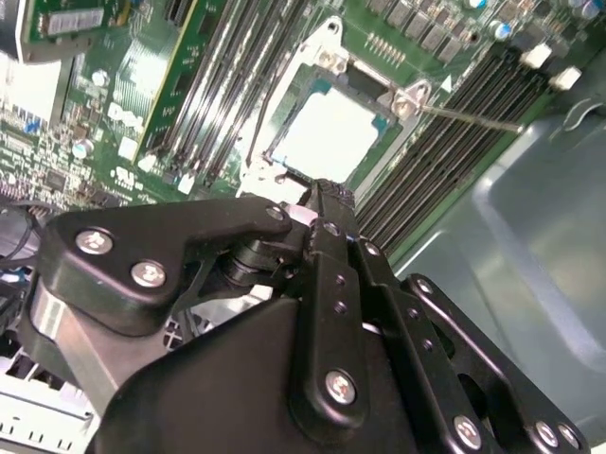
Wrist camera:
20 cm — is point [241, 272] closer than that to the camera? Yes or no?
yes
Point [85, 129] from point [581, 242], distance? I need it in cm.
25.3 cm
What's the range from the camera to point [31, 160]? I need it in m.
0.226 m
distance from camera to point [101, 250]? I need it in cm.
6.7 cm
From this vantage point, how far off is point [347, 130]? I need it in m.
0.202 m
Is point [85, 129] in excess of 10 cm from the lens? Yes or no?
yes
